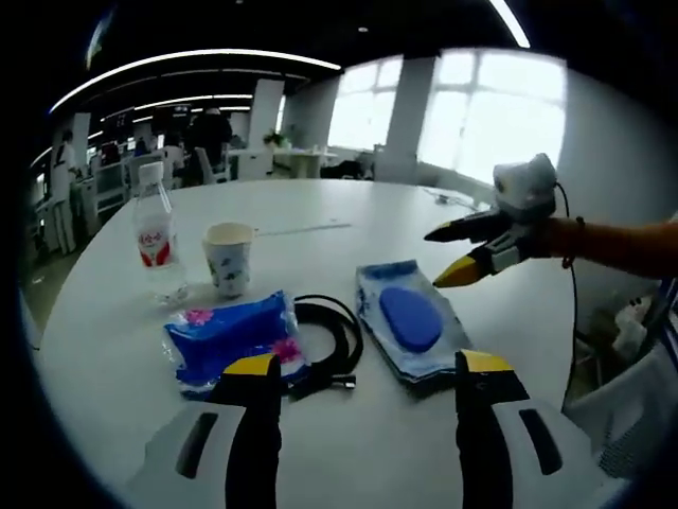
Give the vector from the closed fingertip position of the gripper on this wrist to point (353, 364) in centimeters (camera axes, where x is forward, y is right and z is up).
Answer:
(8.4, -0.6, -5.3)

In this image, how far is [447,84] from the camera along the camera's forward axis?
2.02m

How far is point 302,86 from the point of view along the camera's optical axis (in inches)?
177.44

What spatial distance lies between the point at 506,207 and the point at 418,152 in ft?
9.16

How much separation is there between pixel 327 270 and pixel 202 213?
408 mm

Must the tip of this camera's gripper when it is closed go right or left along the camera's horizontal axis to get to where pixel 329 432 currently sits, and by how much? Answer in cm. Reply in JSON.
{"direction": "left", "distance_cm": 2.4}

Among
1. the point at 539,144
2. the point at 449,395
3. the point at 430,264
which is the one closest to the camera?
the point at 449,395

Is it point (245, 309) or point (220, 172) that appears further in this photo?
point (220, 172)

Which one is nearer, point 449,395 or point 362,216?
point 449,395

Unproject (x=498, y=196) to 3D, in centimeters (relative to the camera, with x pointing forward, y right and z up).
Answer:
(24.1, 17.3, 8.1)

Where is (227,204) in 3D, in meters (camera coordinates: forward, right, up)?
(0.564, -0.398, 0.166)

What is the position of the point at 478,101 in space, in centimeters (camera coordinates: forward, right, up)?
(181.9, 130.9, 179.5)

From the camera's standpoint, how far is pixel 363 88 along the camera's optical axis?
3126 mm

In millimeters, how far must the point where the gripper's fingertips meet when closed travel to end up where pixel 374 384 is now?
100

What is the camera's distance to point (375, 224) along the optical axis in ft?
1.97

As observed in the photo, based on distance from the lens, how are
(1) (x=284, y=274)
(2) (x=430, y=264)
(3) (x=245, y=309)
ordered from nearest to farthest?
(3) (x=245, y=309) → (1) (x=284, y=274) → (2) (x=430, y=264)

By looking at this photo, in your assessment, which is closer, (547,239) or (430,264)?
(547,239)

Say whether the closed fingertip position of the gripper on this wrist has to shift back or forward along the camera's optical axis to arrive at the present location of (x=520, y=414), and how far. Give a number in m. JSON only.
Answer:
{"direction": "back", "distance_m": 0.076}

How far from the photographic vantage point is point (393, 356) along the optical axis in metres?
0.21

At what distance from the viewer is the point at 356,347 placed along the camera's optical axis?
228 mm

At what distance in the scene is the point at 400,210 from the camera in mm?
777

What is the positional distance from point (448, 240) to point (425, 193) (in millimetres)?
1012

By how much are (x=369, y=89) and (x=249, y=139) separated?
310.3 cm

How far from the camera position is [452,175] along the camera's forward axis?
2338 millimetres

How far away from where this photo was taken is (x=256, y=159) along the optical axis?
2563 millimetres

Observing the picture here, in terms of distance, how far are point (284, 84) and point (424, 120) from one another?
4.20m

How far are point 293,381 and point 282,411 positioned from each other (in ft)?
0.10
